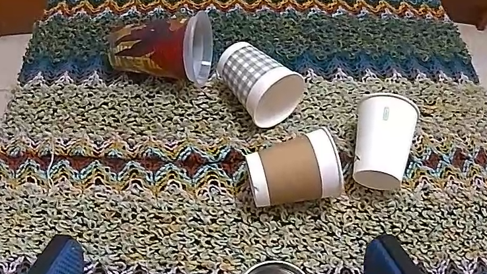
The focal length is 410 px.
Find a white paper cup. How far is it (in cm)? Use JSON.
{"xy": [384, 140], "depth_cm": 39.0}
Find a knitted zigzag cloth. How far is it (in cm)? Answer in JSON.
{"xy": [152, 205], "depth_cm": 41.1}
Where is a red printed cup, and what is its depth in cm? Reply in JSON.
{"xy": [160, 47], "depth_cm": 45.4}
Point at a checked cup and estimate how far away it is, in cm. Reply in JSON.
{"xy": [262, 84], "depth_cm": 42.0}
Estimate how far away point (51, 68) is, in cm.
52.2
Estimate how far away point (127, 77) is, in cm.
51.2
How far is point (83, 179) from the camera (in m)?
0.429
